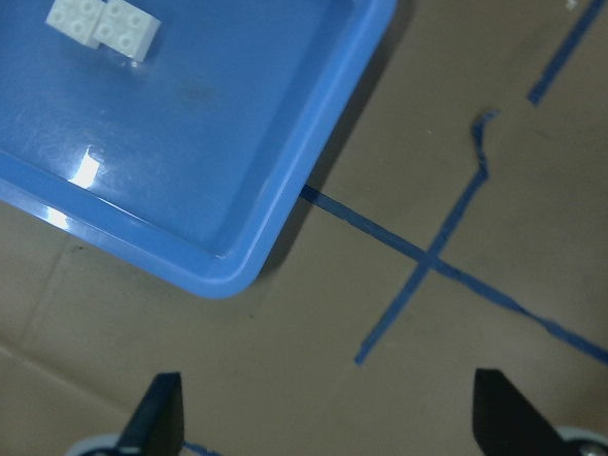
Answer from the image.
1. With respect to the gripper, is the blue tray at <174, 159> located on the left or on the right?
left
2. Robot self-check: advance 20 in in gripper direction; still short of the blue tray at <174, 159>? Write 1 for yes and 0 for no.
0
